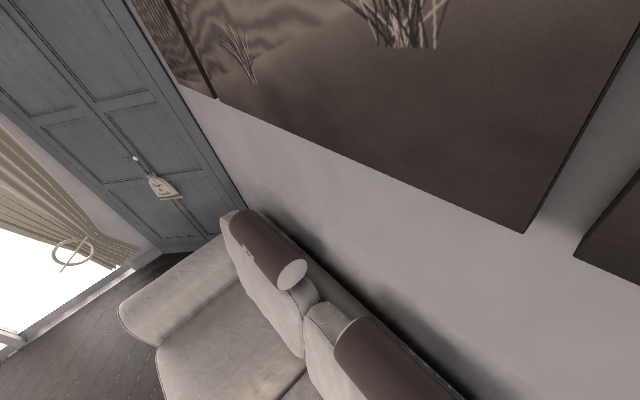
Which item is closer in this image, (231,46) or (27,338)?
(231,46)

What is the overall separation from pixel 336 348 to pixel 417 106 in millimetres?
640

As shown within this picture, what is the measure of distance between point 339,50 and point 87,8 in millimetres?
1443

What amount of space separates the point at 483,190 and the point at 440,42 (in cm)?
15.5

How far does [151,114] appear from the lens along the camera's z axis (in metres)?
1.421

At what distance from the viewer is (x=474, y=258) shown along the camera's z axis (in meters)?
0.392

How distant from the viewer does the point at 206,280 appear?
1.418m

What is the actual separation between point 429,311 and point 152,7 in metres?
1.151

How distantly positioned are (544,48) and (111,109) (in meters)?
1.853

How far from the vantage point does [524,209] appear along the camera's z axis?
248mm

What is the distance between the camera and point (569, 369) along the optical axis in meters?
0.379

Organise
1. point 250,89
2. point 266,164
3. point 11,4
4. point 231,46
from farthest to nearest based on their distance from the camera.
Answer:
point 11,4 → point 266,164 → point 250,89 → point 231,46

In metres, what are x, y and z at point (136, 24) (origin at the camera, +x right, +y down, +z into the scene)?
(-0.813, -0.777, 1.110)

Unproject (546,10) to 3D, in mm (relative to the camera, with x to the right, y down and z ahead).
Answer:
(144, -121, 160)

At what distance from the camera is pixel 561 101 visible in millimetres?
180

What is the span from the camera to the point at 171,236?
89.26 inches

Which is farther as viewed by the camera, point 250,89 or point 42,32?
point 42,32

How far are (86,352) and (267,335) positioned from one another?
5.606 feet

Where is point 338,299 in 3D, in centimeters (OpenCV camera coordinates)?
(7.4, 39.8, 100.3)

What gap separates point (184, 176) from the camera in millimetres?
1728

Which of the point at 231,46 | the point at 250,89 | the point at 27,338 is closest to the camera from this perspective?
the point at 231,46

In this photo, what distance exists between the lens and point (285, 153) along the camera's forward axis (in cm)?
72.5

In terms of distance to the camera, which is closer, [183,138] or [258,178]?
[258,178]
